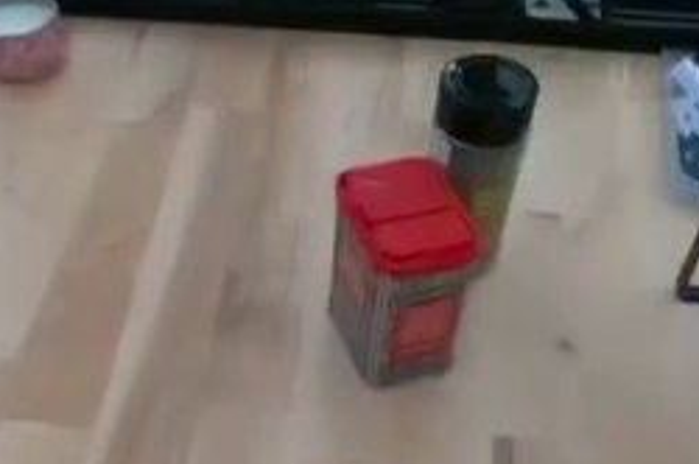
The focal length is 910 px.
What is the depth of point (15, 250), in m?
0.485
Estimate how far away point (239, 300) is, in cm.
46.1
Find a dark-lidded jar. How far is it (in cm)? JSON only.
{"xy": [485, 99], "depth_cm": 39.5}
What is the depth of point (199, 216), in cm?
50.2
